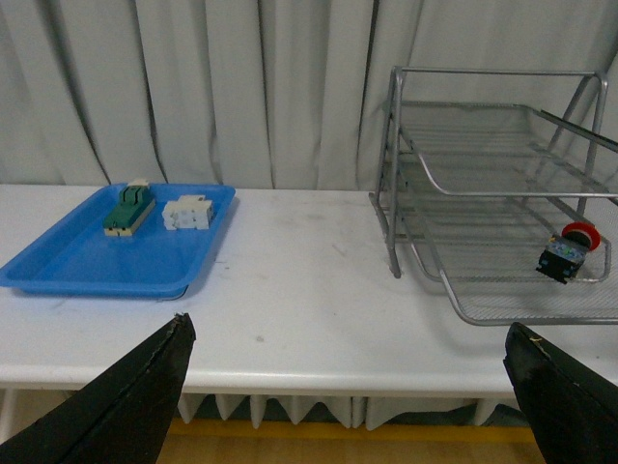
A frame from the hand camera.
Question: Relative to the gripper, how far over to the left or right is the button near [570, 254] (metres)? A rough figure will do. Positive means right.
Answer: 0.26

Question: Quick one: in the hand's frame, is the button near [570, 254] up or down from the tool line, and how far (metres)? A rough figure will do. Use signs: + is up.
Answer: -0.14

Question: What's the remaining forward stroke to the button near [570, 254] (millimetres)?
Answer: 254

